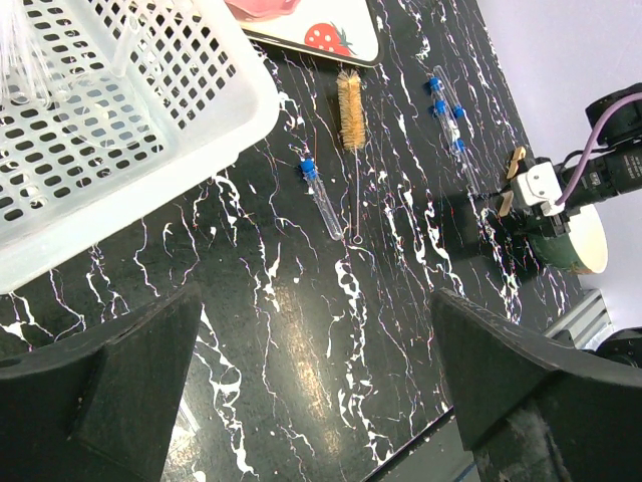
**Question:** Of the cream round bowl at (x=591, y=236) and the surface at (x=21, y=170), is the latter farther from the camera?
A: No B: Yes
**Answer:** A: No

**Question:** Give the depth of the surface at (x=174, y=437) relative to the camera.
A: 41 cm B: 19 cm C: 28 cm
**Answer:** C: 28 cm

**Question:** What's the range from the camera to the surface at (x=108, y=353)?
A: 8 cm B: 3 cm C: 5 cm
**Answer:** A: 8 cm

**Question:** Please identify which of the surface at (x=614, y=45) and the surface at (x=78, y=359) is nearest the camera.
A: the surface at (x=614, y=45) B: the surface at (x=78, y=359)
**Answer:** B: the surface at (x=78, y=359)

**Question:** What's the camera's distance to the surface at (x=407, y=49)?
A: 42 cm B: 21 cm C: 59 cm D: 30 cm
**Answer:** C: 59 cm

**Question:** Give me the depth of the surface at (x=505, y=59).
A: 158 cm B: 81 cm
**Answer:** B: 81 cm

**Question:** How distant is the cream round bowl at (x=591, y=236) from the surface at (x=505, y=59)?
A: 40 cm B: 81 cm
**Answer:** A: 40 cm

